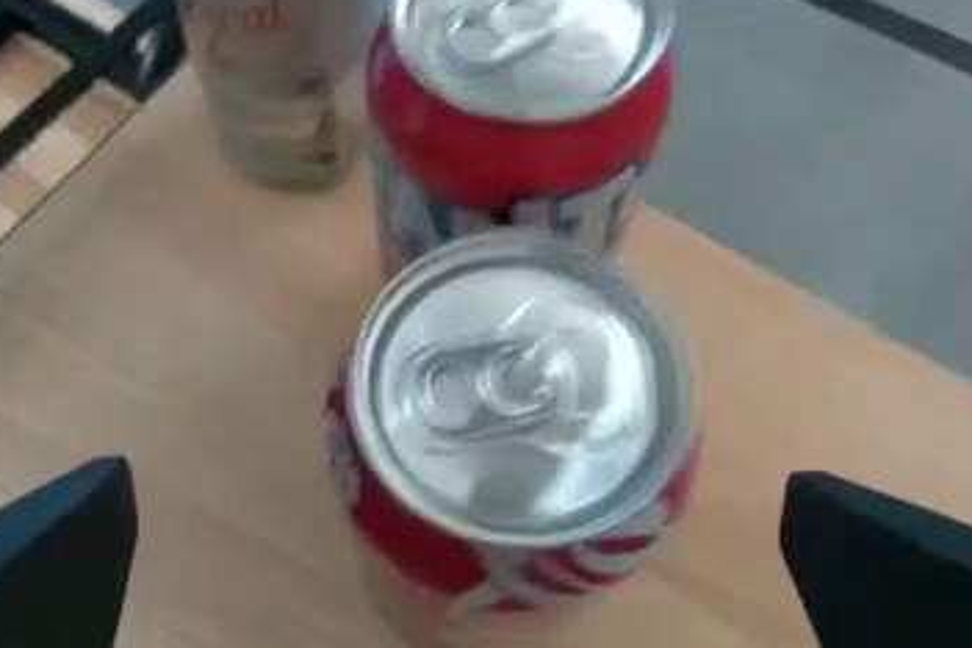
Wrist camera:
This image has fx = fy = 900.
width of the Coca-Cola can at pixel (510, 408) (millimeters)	65
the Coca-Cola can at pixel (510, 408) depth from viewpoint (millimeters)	145
